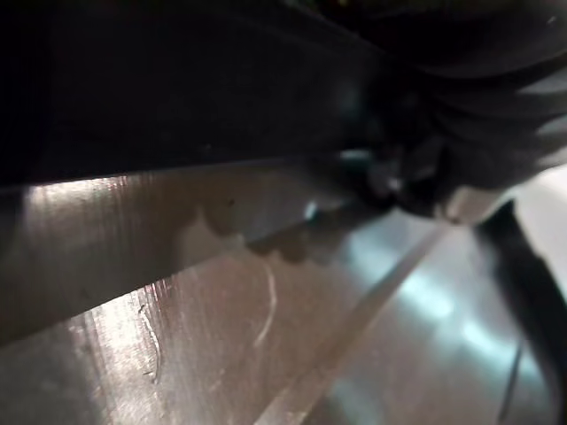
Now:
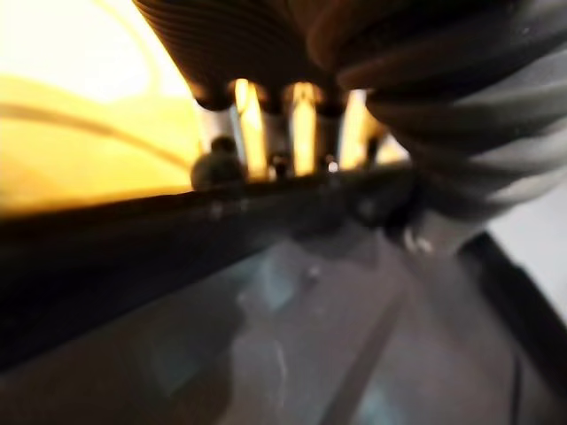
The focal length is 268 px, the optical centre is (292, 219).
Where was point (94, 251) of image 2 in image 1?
on the gripper
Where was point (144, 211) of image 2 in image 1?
on the gripper
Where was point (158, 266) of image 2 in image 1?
on the gripper
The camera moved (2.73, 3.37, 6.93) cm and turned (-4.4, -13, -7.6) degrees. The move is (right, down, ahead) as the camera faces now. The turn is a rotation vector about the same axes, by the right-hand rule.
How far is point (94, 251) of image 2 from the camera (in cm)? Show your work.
Match in image 1: it moves with the camera, so can't triangulate
Depth by eye ≈ 4.0 cm
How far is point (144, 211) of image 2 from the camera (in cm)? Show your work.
Match in image 1: it moves with the camera, so can't triangulate
Depth by eye ≈ 4.2 cm
